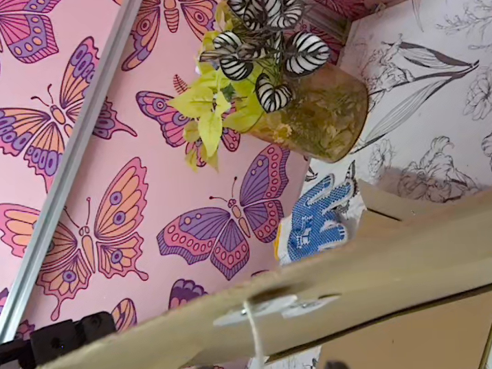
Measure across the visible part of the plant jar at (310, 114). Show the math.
Actual size ≈ 13.9 cm
Endpoints: (296, 150), (332, 65)
Size in the image = √((332 − 296)² + (150 − 65)²) = 92 px
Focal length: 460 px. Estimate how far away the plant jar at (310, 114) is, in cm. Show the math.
Depth = focal length × actual size / size in the image = 460 × 13.9 / 92 = 69.5 cm
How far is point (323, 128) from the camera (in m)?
0.726
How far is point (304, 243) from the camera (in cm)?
76.2
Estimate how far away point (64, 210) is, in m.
0.768
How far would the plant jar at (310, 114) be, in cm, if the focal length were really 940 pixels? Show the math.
Depth = focal length × actual size / size in the image = 940 × 13.9 / 92 = 142.0 cm
